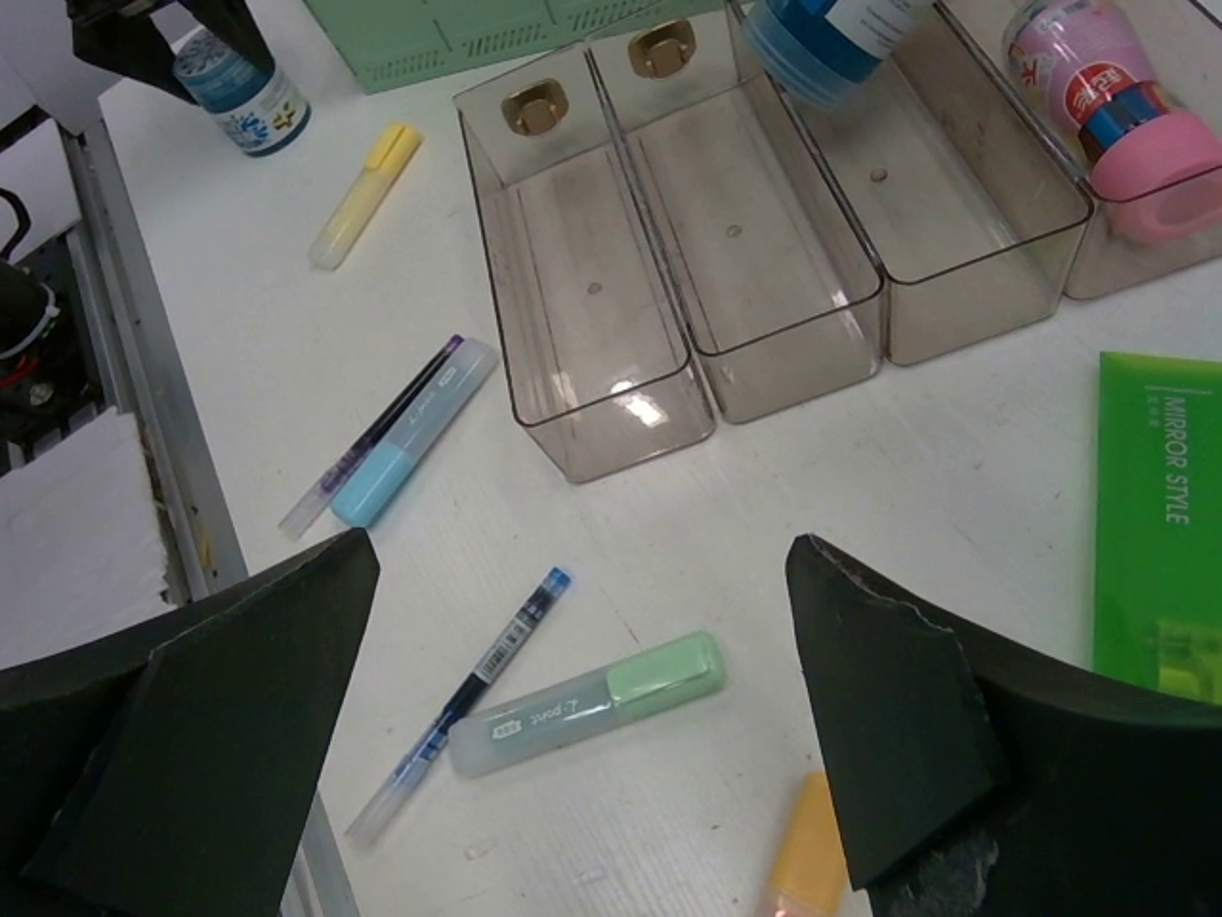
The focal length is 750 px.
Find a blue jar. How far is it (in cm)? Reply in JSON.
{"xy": [821, 46], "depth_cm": 33.4}
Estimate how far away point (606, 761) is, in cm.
29.9
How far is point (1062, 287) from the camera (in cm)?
30.8
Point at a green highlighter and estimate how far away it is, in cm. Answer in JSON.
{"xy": [680, 669], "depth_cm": 29.3}
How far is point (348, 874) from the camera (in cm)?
31.0
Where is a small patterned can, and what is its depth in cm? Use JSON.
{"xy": [256, 106], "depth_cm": 54.3}
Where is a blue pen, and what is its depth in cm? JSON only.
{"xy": [405, 778], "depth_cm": 31.7}
